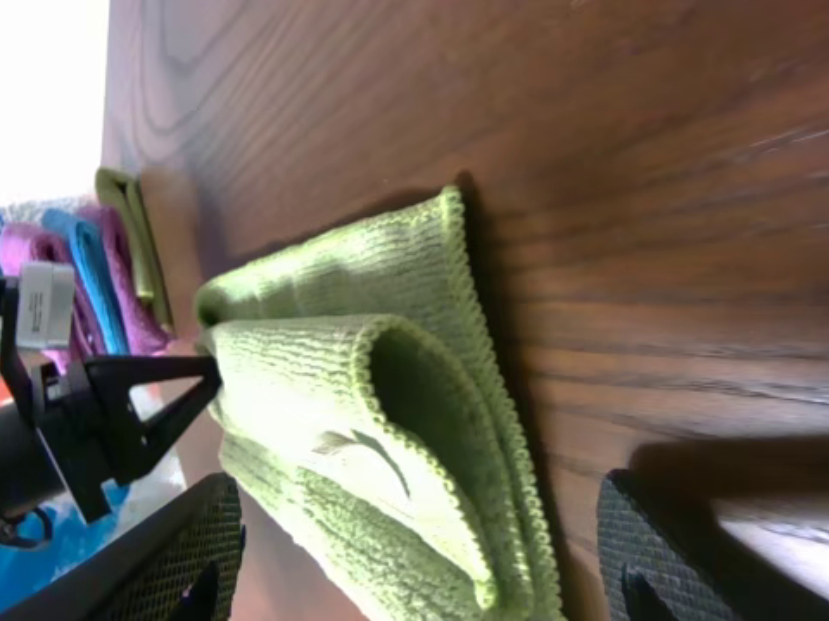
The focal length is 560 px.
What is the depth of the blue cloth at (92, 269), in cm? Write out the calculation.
Actual span ≈ 13.3 cm
Edge pixels: (62, 211), (126, 335)
Apparent span = sqrt((126 - 62)^2 + (335 - 211)^2) = 140 px
Distance from the camera = focal length * actual span / apparent span = 560 * 13.3 / 140 = 53.2 cm
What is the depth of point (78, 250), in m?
0.51
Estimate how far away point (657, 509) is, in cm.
7.7
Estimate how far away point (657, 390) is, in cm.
8.0
